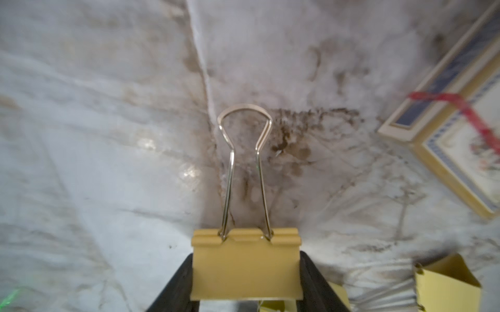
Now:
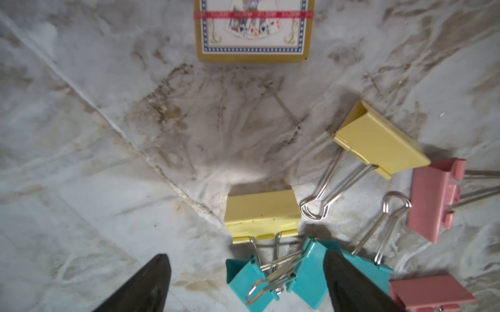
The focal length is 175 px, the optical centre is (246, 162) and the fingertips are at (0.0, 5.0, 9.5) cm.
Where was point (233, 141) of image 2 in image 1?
[332, 219]
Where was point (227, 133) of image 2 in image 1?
[334, 209]
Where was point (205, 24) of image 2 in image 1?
[454, 118]
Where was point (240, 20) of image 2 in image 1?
[484, 144]
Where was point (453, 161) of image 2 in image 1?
out of view
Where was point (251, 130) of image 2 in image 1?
[357, 220]
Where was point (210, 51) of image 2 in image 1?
[431, 148]
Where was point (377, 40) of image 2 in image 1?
out of view
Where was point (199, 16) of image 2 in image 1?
[459, 105]
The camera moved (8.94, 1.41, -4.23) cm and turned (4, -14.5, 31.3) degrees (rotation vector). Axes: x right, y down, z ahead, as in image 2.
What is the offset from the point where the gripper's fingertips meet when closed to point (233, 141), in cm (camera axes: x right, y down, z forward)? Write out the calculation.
Match in image 1: (332, 219)
Lens distortion: small
Corrected for the turn = (332, 219) rotated by (-4, 14.5, -31.3) degrees = (423, 166)
Parallax in x = 423 - 233 = 190 px
Pixels from centre = 423 - 246 = 177 px
Depth = (focal length * move right - pixels from centre * move ahead) / parallax = (175 * 8.94 - 177 * (-4.23)) / 190 = (1564.5 - (-748.71)) / 190 = 2313.21 / 190 = 12.2 cm
Right of the camera ~ -0.9 cm
Down from the camera ~ -1.3 cm
From the fingertips = (right, down, depth) - fingertips = (-0.9, -1.3, 12.2) - (0.0, 5.0, 9.5) = (-0.9, -6.3, 2.7) cm
If I closed now, would that point be between the fingertips? no
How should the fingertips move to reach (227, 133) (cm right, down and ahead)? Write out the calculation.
Match in image 1: (334, 209)
Lens distortion: small
Corrected for the turn = (334, 209) rotated by (-4, 14.5, -31.3) degrees = (418, 155)
Parallax in x = 418 - 227 = 191 px
Pixels from centre = 418 - 246 = 172 px
Depth = (focal length * move right - pixels from centre * move ahead) / parallax = (175 * 8.94 - 172 * (-4.23)) / 191 = (1564.5 - (-727.56)) / 191 = 2292.06 / 191 = 12.0 cm
Right of the camera ~ -1.3 cm
Down from the camera ~ -1.8 cm
From the fingertips = (right, down, depth) - fingertips = (-1.3, -1.8, 12.0) - (0.0, 5.0, 9.5) = (-1.3, -6.8, 2.5) cm
If I closed now, would that point be between the fingertips? no
